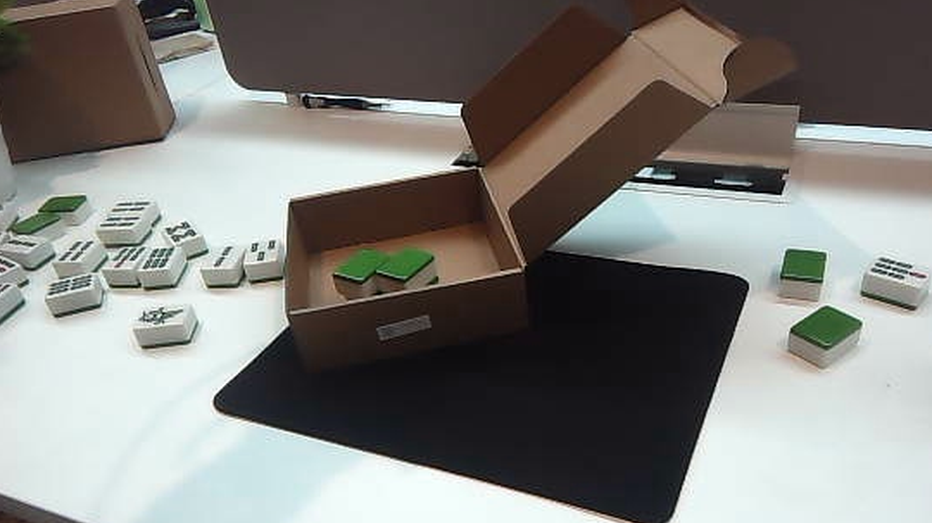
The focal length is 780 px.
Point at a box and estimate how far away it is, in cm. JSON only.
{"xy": [592, 99], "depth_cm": 69.5}
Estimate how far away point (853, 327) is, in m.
0.583
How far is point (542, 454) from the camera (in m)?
0.536
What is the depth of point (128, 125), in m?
1.061
